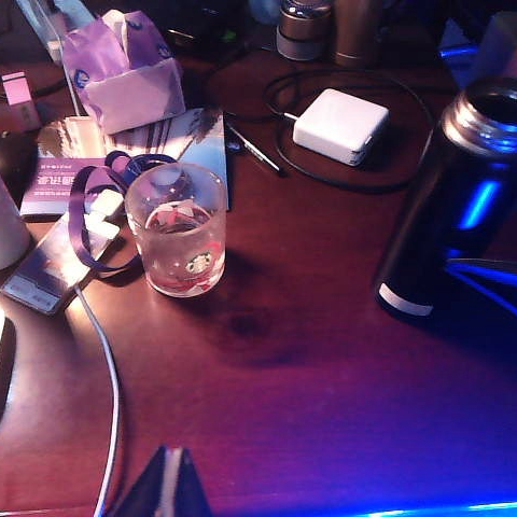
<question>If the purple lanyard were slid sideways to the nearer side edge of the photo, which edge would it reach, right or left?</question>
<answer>left</answer>
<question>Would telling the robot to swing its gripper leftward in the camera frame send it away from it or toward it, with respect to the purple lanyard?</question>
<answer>toward it</answer>
